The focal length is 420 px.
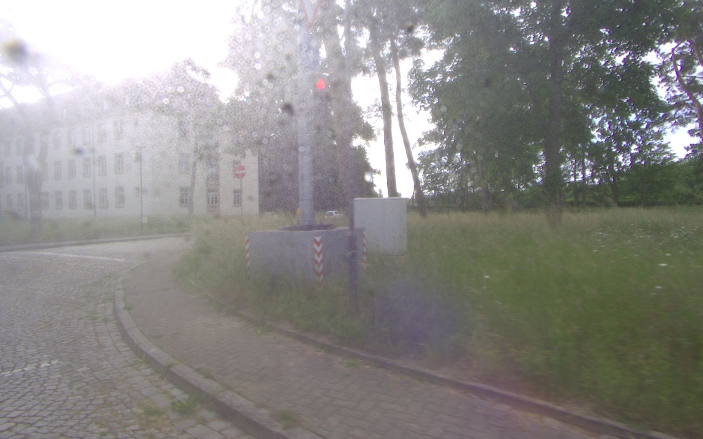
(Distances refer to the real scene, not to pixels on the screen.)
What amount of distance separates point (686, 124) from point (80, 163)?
221 ft

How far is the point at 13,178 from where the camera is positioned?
178 feet

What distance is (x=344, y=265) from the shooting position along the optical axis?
5.23 m

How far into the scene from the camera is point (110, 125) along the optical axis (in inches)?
1762

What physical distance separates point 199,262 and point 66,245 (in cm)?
1480

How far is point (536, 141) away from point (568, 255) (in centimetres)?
1244

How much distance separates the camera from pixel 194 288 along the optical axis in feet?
24.8

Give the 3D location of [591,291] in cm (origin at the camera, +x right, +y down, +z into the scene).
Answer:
(233, 67, 418)

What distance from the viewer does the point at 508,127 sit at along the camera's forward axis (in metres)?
16.0

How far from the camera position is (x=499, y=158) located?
58.6ft

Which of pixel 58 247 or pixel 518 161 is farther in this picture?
pixel 58 247

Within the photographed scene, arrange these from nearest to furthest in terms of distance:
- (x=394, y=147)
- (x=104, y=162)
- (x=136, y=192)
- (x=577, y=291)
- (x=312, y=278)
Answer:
1. (x=577, y=291)
2. (x=312, y=278)
3. (x=394, y=147)
4. (x=136, y=192)
5. (x=104, y=162)

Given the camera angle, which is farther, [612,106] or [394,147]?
[394,147]

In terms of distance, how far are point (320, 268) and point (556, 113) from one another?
1383cm

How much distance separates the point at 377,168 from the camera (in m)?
23.8

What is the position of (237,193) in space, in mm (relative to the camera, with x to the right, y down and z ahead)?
(-14625, -3149, 53112)

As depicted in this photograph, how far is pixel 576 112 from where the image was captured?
654 inches

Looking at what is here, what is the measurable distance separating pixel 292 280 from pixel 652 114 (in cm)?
1613

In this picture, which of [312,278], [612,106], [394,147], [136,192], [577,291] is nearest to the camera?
[577,291]

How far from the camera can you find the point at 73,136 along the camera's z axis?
159 feet

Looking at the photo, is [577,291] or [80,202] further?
[80,202]

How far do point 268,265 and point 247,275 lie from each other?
0.37 metres

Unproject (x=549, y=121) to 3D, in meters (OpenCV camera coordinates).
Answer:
(7.54, -3.60, 16.20)
